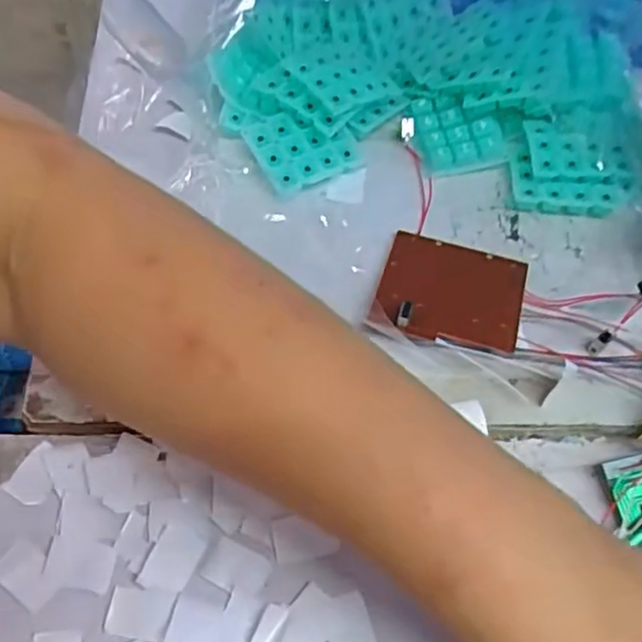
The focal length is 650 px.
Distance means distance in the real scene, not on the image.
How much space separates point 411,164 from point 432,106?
0.120 ft

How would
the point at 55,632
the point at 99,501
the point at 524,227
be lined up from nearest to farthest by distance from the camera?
the point at 55,632, the point at 99,501, the point at 524,227

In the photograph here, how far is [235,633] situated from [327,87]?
0.300 meters

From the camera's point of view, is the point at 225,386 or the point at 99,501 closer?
the point at 225,386

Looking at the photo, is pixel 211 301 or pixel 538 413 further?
pixel 538 413

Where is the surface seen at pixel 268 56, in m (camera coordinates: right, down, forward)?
(-0.033, -0.157, 0.409)

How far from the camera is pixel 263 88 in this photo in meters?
0.404

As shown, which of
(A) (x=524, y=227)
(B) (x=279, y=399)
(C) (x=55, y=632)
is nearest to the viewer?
(B) (x=279, y=399)

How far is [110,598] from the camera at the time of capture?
0.263 meters

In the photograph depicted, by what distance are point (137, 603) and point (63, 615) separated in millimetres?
32

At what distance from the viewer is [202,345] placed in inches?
7.62

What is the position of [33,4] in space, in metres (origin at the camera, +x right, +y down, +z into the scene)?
(-0.448, -0.484, 1.026)

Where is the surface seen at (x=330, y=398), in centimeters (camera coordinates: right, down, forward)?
(0.2, 2.3, 19.0)

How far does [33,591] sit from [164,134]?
0.281 metres

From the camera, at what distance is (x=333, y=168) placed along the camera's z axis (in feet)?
1.291

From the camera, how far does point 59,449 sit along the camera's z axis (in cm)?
29.8

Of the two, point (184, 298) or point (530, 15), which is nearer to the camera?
point (184, 298)

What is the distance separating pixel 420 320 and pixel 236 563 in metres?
0.147

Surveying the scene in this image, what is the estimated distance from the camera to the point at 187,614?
26.1 centimetres

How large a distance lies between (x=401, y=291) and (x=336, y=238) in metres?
0.060

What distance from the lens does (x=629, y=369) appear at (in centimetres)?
33.1

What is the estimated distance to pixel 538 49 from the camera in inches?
15.81

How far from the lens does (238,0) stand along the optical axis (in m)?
0.372
